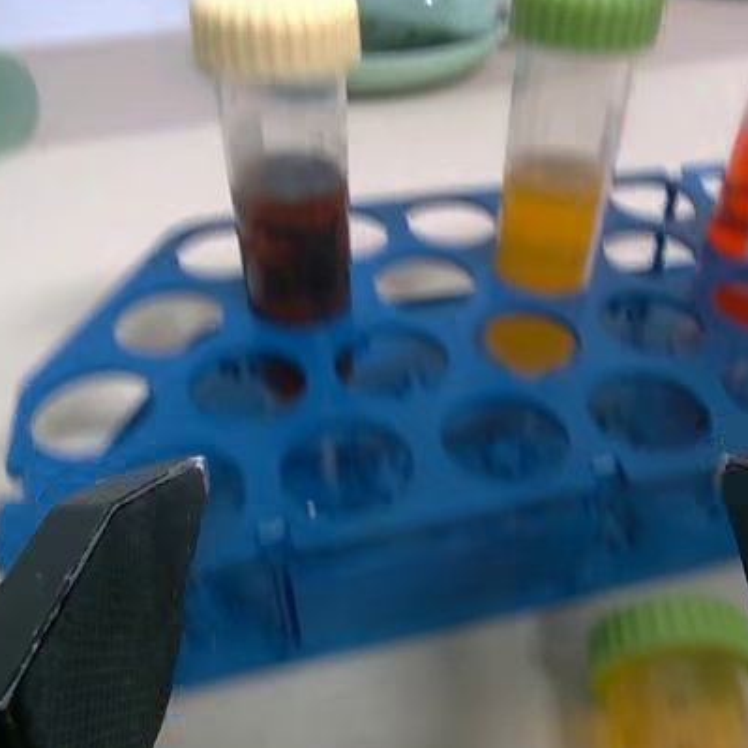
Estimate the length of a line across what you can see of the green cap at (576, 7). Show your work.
True size ≈ 3.3 cm
Edge pixels: (513, 4), (661, 13)
Size in the image = √((661 - 513)² + (13 - 4)²) = 148 px
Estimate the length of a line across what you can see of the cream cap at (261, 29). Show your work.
True size ≈ 3.5 cm
Edge pixels: (192, 29), (359, 29)
Size in the image = 359 - 192 = 167 px
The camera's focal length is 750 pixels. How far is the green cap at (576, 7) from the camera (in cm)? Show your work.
Distance from the camera = focal length × true size / size in the image = 750 × 3.3 / 148 = 16.7 cm
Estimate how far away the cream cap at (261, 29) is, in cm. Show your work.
Distance from the camera = focal length × true size / size in the image = 750 × 3.5 / 167 = 15.7 cm
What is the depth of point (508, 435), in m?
0.18
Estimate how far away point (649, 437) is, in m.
0.19
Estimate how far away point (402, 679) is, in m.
0.17
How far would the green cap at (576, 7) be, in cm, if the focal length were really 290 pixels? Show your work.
Distance from the camera = focal length × true size / size in the image = 290 × 3.3 / 148 = 6.5 cm
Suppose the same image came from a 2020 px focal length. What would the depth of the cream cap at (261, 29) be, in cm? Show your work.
Distance from the camera = focal length × true size / size in the image = 2020 × 3.5 / 167 = 42.3 cm
